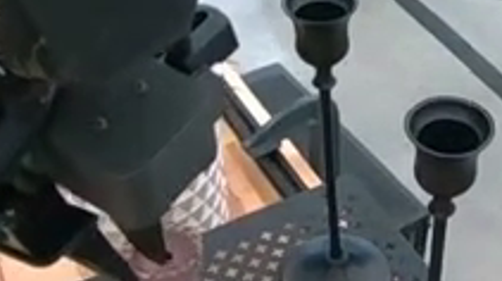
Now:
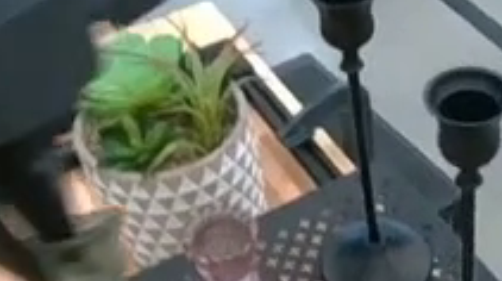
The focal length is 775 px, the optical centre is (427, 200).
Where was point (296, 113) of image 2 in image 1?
[263, 123]
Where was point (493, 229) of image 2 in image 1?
[455, 251]
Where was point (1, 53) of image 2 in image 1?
moved
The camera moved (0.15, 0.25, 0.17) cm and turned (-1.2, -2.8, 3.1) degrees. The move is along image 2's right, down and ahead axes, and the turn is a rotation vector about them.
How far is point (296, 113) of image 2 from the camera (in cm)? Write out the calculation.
Same point in image 1: (263, 123)
Lens distortion: small
Corrected for the turn = (263, 123) rotated by (1.2, 2.8, -3.1) degrees = (298, 115)
Disparity in x = 298 - 296 = 2 px, too small to triangulate
Estimated depth ≈ 76.1 cm
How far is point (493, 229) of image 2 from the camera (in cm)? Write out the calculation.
Same point in image 1: (455, 251)
Lens distortion: small
Corrected for the turn = (455, 251) rotated by (1.2, 2.8, -3.1) degrees = (495, 232)
Disparity in y = 232 - 229 = 3 px, too small to triangulate
Estimated depth ≈ 183.2 cm
